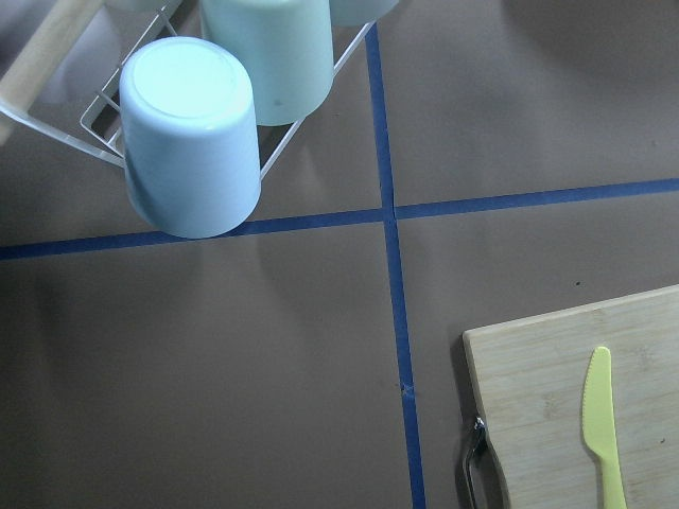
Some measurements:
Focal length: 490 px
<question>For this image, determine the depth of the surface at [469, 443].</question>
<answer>365 mm.</answer>
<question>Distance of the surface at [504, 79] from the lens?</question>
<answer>371 mm.</answer>
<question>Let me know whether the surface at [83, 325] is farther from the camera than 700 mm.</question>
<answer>No.</answer>
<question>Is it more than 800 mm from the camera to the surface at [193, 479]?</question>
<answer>No.</answer>
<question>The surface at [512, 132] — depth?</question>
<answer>370 mm.</answer>
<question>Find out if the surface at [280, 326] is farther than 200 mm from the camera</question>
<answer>Yes.</answer>
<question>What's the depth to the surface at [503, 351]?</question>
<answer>356 mm.</answer>
